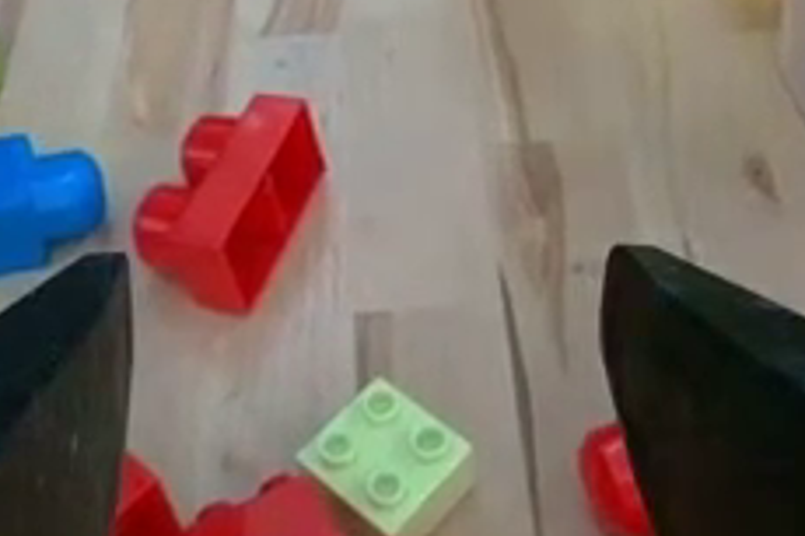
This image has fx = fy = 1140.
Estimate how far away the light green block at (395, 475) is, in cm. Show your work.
Physical size ≈ 3.5 cm
Endpoints: (336, 416), (440, 520)
Size in the image = √((440 − 336)² + (520 − 416)²) = 147 px
Distance from the camera = focal length × physical size / size in the image = 1140 × 3.5 / 147 = 27.1 cm
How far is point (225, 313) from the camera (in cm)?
34.1
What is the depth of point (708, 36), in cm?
40.5
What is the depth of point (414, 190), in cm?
36.8
